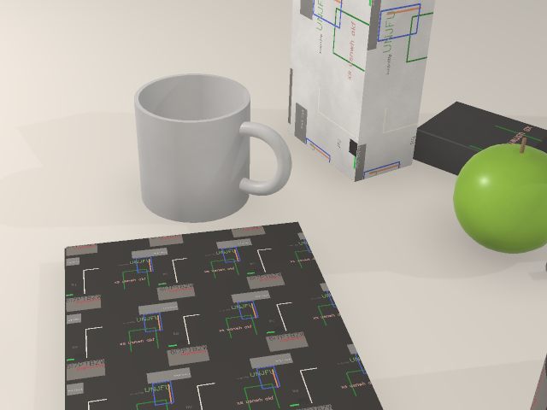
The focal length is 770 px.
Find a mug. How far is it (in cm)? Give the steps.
Position in the image: (202, 151)
Endpoints: (138, 152), (283, 140)
Size in the image = √((283 − 138)² + (152 − 140)²) = 145 px
True size ≈ 10.1 cm
Depth = focal length × true size ÷ size in the image = 770 × 10.1 ÷ 145 = 53.6 cm
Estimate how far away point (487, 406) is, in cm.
40.1
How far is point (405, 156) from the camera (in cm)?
60.4
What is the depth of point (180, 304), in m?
0.443
